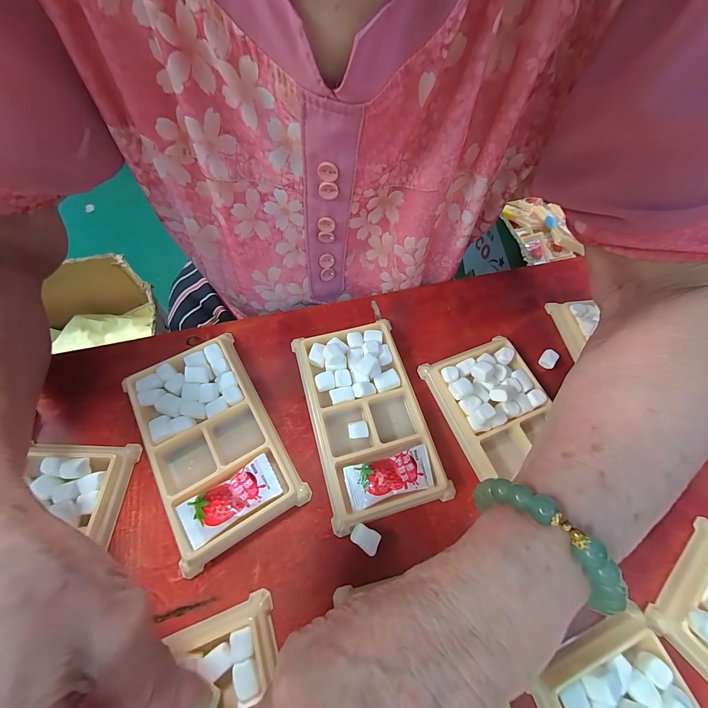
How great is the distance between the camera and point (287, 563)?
181 millimetres

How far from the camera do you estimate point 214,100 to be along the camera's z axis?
0.16 metres

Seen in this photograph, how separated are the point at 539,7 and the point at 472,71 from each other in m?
0.03

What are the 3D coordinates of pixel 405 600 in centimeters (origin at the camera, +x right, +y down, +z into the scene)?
(1.8, 8.8, 10.9)

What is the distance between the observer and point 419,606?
10.6cm

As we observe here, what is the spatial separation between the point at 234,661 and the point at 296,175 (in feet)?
0.89

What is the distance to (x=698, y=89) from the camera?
0.12m

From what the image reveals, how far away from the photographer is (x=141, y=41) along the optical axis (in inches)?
5.85

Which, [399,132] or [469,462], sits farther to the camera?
[469,462]

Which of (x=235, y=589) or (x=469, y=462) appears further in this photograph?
(x=469, y=462)

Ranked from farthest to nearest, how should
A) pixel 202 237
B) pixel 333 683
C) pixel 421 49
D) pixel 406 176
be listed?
1. pixel 202 237
2. pixel 406 176
3. pixel 421 49
4. pixel 333 683

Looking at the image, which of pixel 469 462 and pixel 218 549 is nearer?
pixel 218 549

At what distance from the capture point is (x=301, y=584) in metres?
0.18

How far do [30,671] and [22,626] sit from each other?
12 mm

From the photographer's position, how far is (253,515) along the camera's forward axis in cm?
18.5

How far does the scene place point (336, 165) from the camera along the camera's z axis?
0.18 m

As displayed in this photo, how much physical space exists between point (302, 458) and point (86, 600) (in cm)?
11.9

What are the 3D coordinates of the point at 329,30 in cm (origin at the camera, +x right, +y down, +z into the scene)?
(-1.1, -14.5, 13.7)

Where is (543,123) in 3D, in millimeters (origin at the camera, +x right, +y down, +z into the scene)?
(112, -136, 180)

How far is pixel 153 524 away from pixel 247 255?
0.620 feet

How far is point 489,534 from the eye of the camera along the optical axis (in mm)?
116

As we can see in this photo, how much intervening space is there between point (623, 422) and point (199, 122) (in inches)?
9.92

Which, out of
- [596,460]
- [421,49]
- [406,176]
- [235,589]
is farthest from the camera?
[406,176]
